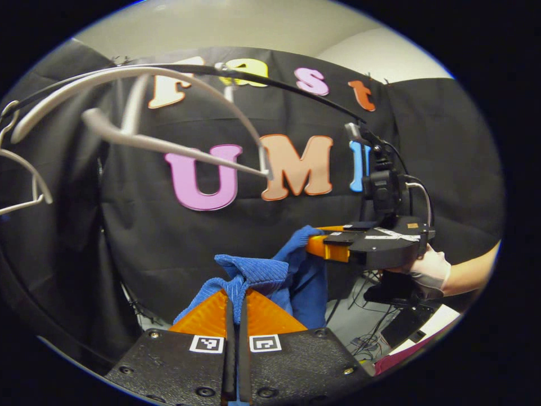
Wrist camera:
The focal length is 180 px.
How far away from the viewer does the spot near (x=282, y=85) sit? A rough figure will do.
253 mm
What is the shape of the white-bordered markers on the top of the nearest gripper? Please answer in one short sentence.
The markers are roughly square in shape.
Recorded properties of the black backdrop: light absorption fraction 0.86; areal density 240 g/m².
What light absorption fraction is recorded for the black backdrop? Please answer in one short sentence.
The recorded light absorption fraction of the black backdrop is 0.86.
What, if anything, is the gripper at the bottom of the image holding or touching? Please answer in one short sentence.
The gripper is holding a piece of blue fabric.
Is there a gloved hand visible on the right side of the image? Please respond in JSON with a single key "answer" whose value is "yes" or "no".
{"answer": "yes"}
